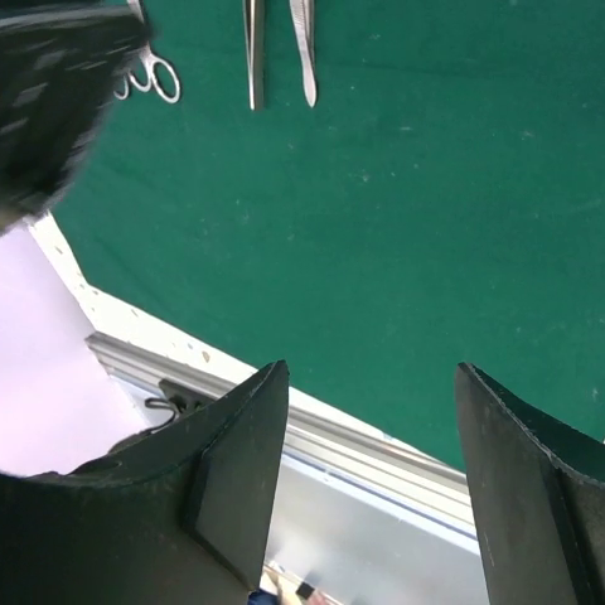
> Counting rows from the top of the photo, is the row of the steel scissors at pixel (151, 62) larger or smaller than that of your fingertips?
smaller
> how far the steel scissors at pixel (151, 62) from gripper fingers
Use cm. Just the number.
28.7
